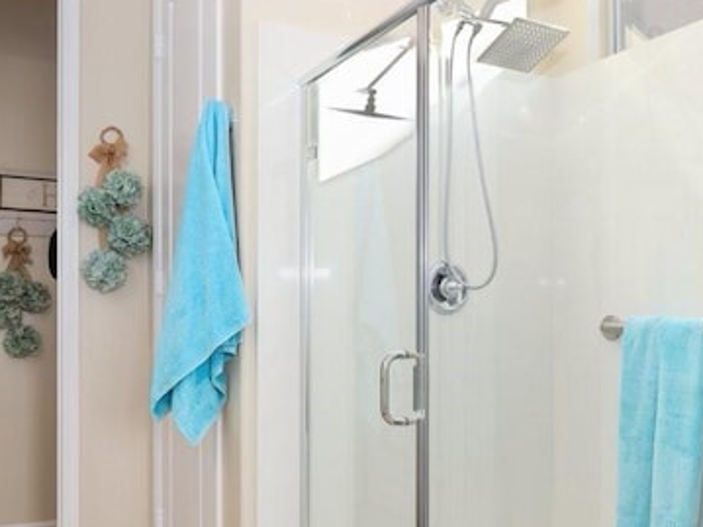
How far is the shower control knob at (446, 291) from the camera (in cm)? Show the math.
Opposite edges: (448, 262), (448, 314)
True size ≈ 12.9 cm
Size in the image = 314 - 262 = 52 px
Focal length ≈ 770 px
Distance = focal length × true size / size in the image = 770 × 12.9 / 52 = 191.0 cm
